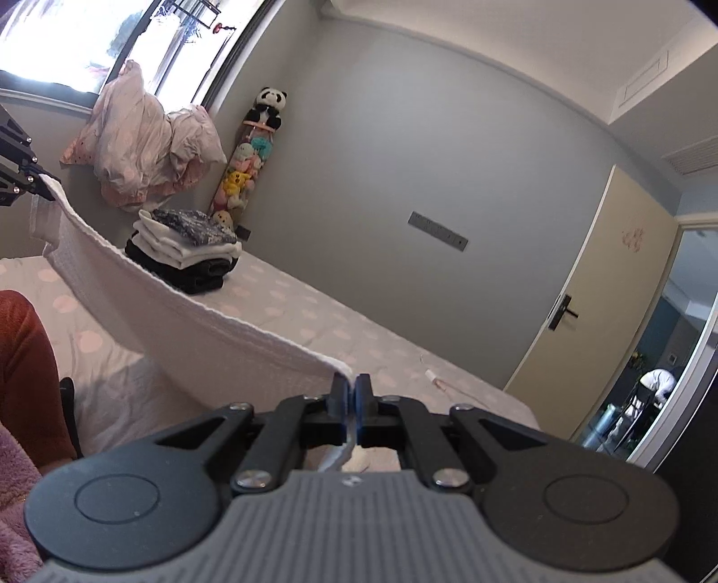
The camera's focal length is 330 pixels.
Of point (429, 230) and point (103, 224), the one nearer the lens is point (103, 224).
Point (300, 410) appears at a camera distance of 0.1 meters.
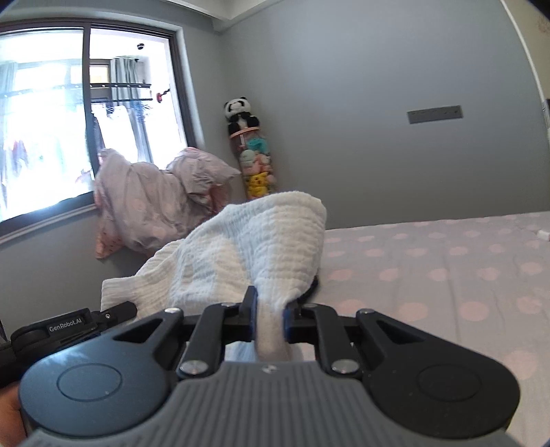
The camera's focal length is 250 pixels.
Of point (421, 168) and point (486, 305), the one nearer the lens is point (486, 305).
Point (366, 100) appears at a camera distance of 1.7 meters.
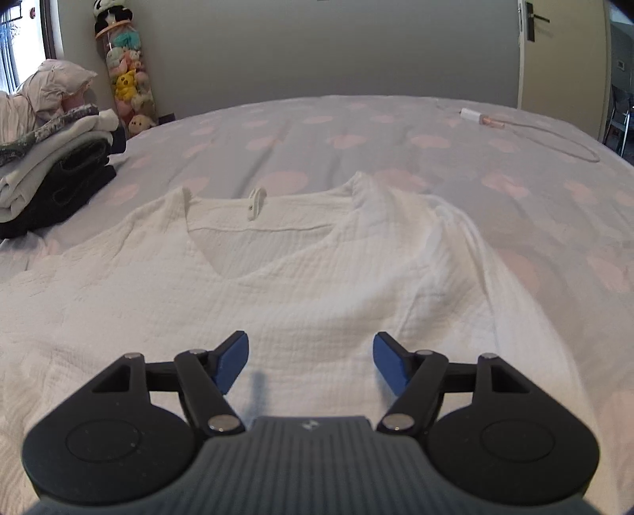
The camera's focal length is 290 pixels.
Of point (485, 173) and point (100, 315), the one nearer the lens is point (100, 315).
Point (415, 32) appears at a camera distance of 1.2 meters.
